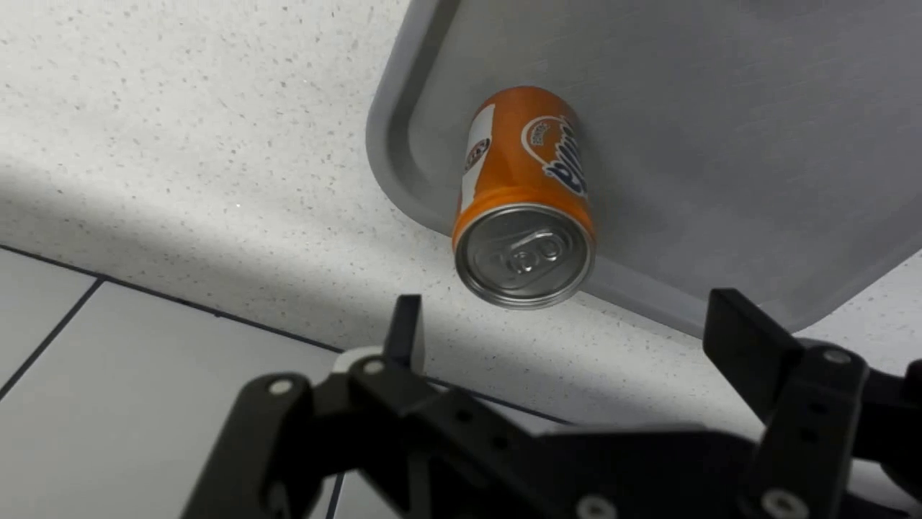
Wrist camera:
If you pull the grey tray at (x=747, y=101) toward the centre of the photo, on which side of it are you, right or left?
Answer:
Left.
Would the left arm have the shorter reach to the grey tray at (x=747, y=101), if arms stood at the photo's left and right edges?
Answer:
No.
